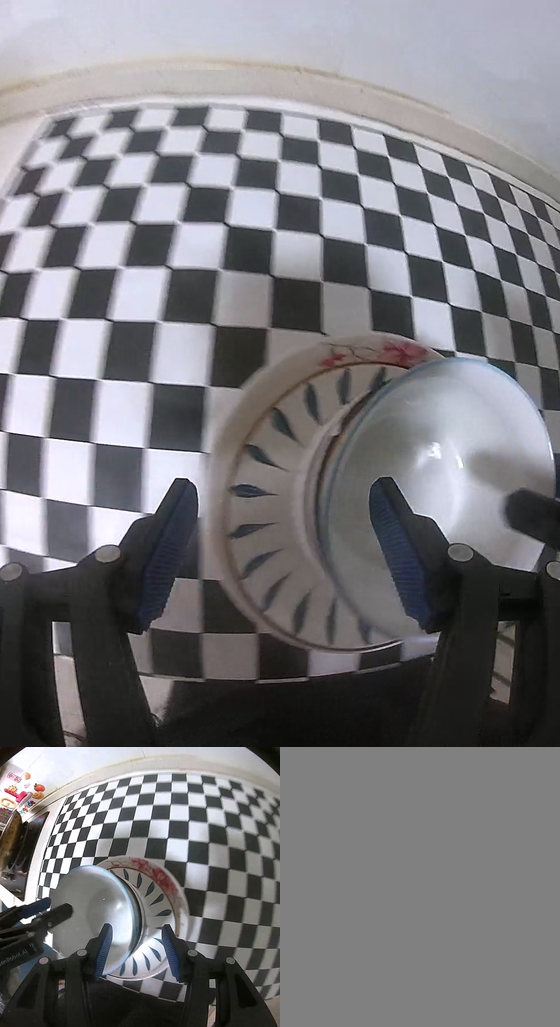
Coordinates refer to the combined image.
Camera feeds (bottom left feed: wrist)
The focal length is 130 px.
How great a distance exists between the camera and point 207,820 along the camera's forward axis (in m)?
0.184

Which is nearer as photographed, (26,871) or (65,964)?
(65,964)

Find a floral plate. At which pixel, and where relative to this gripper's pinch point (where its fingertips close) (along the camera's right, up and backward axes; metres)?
(159, 874), offset (0.028, 0.061, -0.060)

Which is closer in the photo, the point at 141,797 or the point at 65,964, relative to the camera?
the point at 65,964

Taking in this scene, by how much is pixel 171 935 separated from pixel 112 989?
0.208 meters

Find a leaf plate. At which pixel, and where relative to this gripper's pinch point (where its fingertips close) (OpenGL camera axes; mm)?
[154,898], offset (22, 27, -62)

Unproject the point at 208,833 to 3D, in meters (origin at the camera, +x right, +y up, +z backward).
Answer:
(0.110, 0.087, -0.182)

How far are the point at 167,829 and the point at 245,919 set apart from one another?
0.620ft

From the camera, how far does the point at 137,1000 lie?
0.182 metres

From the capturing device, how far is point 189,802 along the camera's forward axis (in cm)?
19.8

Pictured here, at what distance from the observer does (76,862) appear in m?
0.264

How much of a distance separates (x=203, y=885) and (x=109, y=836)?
19.0 cm

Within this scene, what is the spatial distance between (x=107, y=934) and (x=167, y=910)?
0.105 m

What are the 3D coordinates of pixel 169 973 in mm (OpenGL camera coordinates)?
(49, -141, -181)

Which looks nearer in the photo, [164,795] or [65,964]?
[65,964]

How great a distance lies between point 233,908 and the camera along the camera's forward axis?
155mm

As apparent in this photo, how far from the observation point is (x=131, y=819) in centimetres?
23.2

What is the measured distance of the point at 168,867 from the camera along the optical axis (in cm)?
19.7

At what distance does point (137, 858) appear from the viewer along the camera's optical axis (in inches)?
7.84
